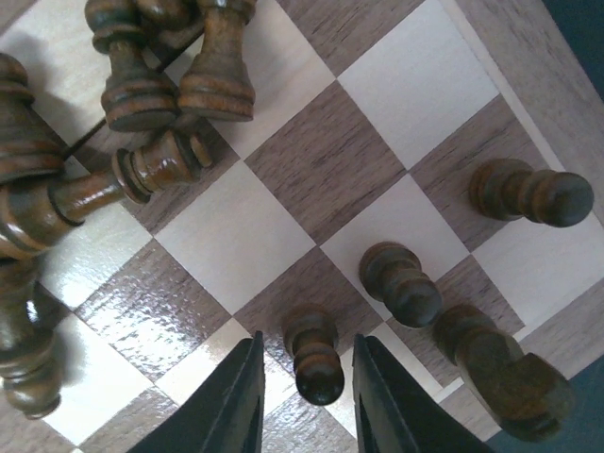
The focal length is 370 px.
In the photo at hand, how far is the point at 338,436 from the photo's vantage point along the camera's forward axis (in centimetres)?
11.2

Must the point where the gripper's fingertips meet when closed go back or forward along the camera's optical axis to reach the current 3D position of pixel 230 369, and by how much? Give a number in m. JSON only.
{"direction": "back", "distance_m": 0.024}

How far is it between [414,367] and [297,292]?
43 mm

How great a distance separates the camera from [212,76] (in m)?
0.074

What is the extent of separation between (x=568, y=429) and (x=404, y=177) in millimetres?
133

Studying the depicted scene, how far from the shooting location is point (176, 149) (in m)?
0.078

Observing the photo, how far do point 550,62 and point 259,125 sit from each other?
0.076 meters

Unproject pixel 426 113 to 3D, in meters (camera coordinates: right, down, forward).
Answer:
(0.033, -0.029, 0.094)

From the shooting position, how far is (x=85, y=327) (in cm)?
9.9

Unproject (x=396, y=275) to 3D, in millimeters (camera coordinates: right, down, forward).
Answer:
(22, 11, 82)

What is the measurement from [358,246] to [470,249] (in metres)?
0.032

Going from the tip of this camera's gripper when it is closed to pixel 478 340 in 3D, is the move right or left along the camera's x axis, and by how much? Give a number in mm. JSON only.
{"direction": "right", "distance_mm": 41}

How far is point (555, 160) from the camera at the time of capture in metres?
0.098

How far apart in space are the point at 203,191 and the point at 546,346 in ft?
0.361

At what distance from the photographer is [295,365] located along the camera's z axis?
84mm

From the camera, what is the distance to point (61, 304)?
97 mm

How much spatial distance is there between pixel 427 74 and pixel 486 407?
0.080 m

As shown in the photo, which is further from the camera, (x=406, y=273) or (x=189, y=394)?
(x=189, y=394)

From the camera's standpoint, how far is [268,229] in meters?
0.097

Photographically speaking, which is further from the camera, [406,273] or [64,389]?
[64,389]

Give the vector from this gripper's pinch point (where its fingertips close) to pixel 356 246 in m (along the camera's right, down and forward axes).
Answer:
(0.013, -0.028, 0.004)

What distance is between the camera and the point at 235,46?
0.254 ft

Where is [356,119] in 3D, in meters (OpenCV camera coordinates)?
(0.015, -0.027, 0.093)

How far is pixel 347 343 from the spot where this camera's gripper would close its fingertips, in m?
0.015
